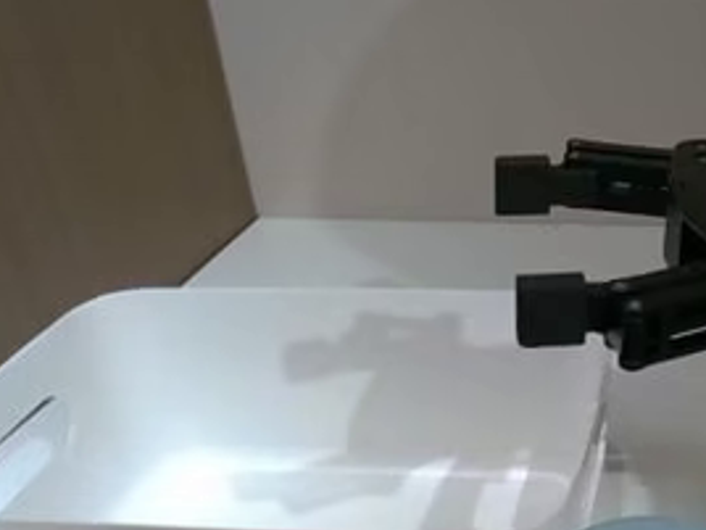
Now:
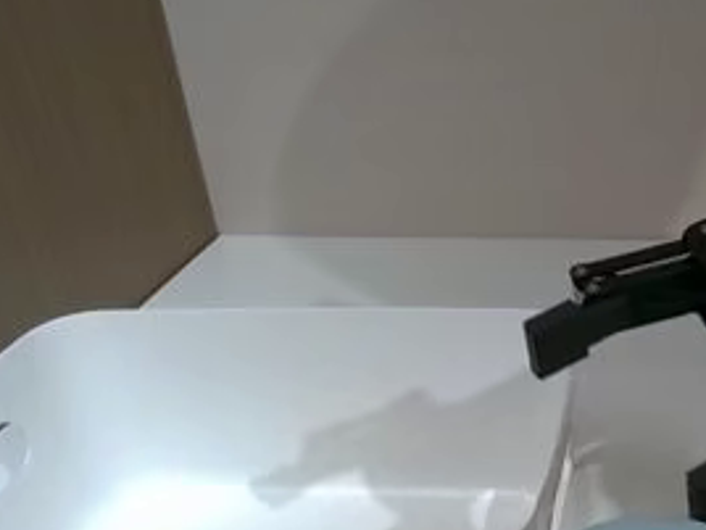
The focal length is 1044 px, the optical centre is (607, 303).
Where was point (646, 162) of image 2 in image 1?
hidden
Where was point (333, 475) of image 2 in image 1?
[367, 455]
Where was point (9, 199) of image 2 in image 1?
[54, 178]
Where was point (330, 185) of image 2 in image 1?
[368, 169]
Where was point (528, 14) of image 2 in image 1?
[566, 0]
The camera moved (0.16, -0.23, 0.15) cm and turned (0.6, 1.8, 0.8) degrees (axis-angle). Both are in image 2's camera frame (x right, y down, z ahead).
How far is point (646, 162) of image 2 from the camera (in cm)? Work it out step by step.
In image 1: hidden, so can't triangulate
Depth ~ 84.4 cm
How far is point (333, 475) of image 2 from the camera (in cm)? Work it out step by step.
In image 1: (367, 455)
Lens distortion: small
Without the rotation = (367, 455) rotated by (-0.6, -1.8, -0.8) degrees = (334, 471)
Parallax in y = 471 - 475 = -4 px, too small to triangulate
Depth ~ 59.9 cm
